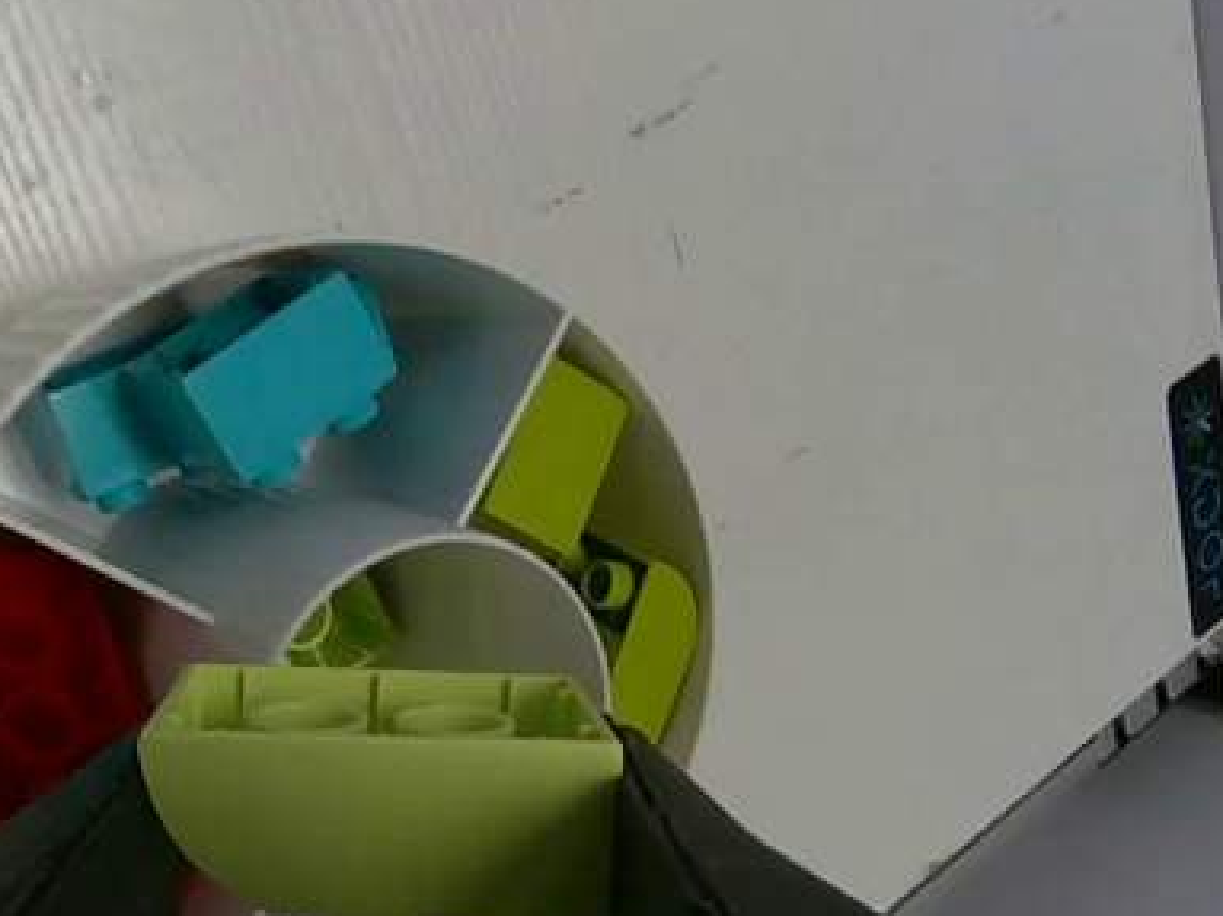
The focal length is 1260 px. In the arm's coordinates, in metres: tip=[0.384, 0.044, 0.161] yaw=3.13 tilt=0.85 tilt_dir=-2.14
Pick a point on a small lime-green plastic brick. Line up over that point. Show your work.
Small lime-green plastic brick: at (340, 796)
Going straight down, the gripper lands at: (392, 748)
Offset right in the image ≈ -0.017 m
Offset up in the image ≈ 0.003 m
Image right, in the arm's axes = (cos(yaw), sin(yaw)) = (cos(3.13), sin(3.13)) = (-1.000, 0.012)
Image up, in the arm's axes = (-sin(yaw), cos(yaw)) = (-0.012, -1.000)
Move = offset right * image right + offset up * image up = -0.017 * (-1.000, 0.012) + 0.003 * (-0.012, -1.000) = (0.017, -0.003) m
Target = tip + move = (0.384, 0.044) + (0.017, -0.003) = (0.401, 0.041) m
Length of the move = sqrt(0.017^2 + (-0.003)^2) = 0.017 m
Lined up before the move (within 0.02 m)? 0.017 < 0.02, so yes
